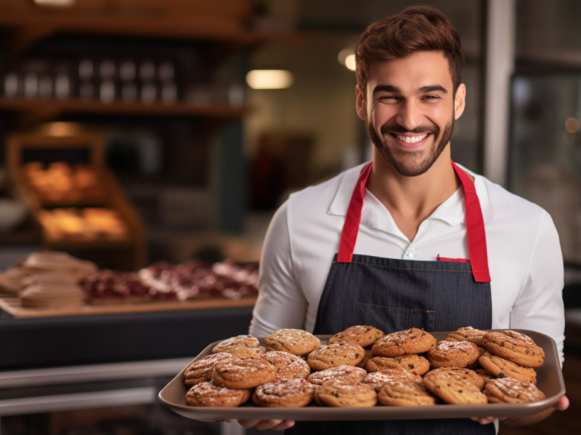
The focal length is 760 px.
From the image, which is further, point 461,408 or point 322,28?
point 322,28

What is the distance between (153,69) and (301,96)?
4.95 m

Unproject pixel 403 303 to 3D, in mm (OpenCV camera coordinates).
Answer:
(258, 197, 1733)

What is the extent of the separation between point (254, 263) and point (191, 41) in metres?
2.56

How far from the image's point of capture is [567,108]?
466 cm

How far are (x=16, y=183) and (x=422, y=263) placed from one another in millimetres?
3938

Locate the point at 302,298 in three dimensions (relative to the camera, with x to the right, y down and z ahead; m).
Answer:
(0.03, 0.20, 1.88)

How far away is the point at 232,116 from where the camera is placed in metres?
5.59

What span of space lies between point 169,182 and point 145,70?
1089mm

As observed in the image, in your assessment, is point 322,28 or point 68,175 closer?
point 68,175

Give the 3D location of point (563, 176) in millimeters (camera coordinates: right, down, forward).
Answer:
(1529, -230, 4270)

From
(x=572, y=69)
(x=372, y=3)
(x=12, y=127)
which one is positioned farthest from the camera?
(x=372, y=3)

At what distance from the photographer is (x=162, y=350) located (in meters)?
2.67

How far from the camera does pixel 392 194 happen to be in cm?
180

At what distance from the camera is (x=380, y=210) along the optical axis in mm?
1801

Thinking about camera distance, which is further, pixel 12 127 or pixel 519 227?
pixel 12 127

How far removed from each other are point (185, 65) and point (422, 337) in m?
4.72

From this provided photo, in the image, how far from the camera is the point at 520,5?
14.9ft

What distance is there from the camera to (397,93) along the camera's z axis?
5.34 feet

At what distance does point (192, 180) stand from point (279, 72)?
3.92 metres

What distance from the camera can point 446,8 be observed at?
584cm

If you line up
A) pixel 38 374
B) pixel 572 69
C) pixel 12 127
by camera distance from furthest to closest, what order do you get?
1. pixel 12 127
2. pixel 572 69
3. pixel 38 374

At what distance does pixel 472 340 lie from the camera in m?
1.55
